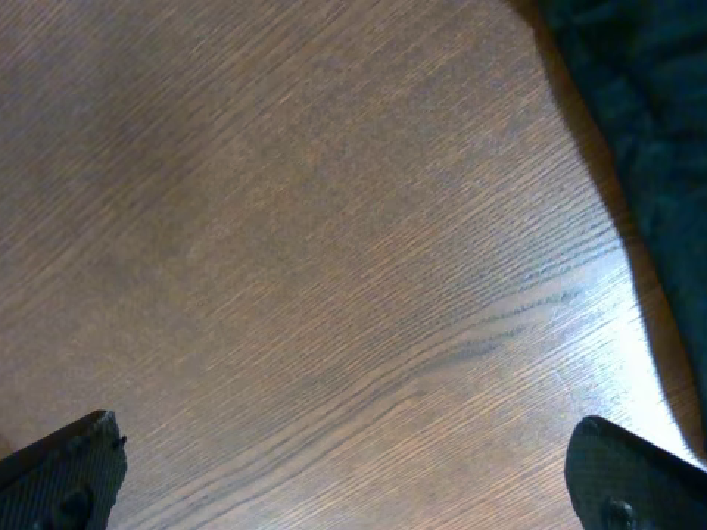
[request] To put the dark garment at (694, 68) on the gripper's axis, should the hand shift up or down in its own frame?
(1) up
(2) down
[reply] 1
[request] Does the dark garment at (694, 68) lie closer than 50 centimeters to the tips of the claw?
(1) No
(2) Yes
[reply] 2
